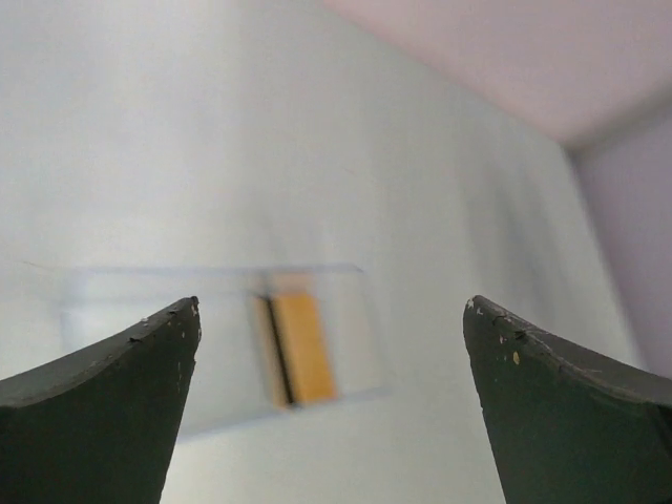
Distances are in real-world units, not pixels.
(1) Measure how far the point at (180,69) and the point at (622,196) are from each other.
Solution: Approximately 802 millimeters.
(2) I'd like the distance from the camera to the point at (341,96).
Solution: Approximately 515 millimeters.
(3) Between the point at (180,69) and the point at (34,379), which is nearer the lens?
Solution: The point at (34,379).
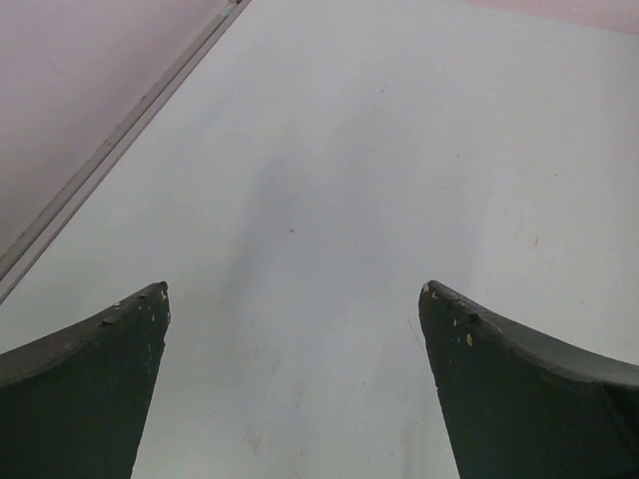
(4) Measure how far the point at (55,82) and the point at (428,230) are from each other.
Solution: Approximately 280 millimeters.
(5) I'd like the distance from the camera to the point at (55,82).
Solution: Approximately 293 millimeters.
